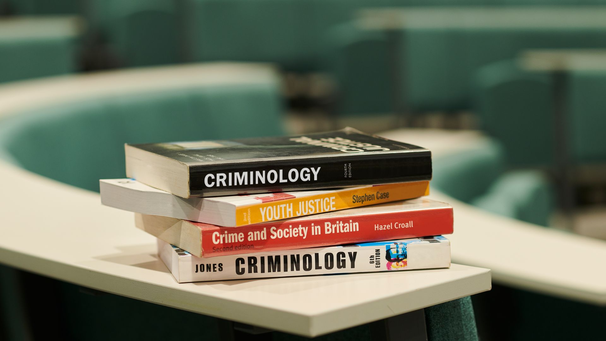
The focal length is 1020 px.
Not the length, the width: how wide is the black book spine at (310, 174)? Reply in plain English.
1.1in wide.
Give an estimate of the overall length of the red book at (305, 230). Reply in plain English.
Around 10.7in long.
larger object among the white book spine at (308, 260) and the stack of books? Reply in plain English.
bigger is the stack of books
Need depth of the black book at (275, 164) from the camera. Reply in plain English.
Depth: 35.0in.
